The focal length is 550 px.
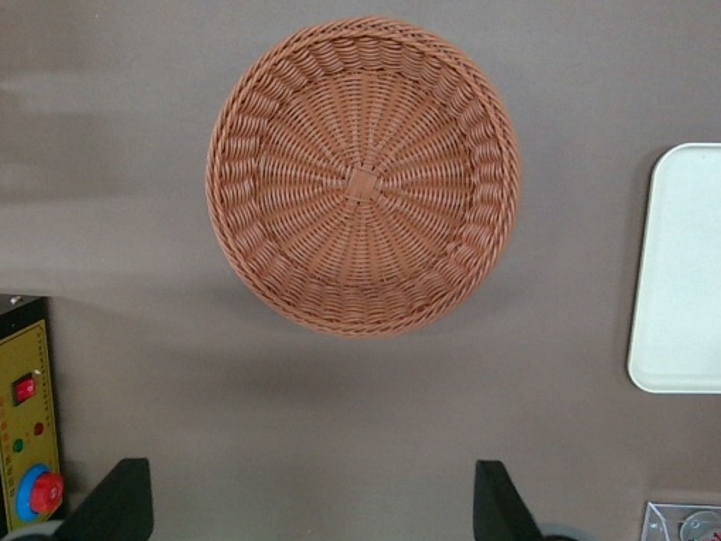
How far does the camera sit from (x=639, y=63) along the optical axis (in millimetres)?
540

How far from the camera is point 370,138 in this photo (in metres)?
0.543

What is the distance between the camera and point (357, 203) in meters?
0.559

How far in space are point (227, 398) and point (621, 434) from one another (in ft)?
1.484

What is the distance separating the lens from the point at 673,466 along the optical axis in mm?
625

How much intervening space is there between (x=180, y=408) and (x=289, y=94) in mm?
370

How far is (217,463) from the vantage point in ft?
2.105

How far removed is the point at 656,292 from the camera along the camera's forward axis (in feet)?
1.914

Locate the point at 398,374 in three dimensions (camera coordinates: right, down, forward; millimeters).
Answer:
(43, 117, 612)

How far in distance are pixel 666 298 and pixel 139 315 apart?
0.573 m

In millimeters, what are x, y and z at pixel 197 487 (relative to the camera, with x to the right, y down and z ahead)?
(-196, 262, 649)

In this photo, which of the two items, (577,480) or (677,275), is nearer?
(677,275)

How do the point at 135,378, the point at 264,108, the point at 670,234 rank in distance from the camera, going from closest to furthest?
1. the point at 264,108
2. the point at 670,234
3. the point at 135,378

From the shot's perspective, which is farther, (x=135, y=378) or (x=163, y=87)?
(x=135, y=378)

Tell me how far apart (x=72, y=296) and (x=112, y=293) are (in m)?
0.045

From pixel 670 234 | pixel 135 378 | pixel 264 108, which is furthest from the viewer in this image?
pixel 135 378

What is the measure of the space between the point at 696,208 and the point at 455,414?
332mm

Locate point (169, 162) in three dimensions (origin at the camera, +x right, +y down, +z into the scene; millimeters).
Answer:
(-198, -112, 572)

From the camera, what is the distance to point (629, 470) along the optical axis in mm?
627

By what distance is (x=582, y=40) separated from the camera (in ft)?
1.763

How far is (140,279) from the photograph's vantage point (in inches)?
23.56

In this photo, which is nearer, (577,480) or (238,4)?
(238,4)

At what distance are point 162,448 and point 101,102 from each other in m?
0.390
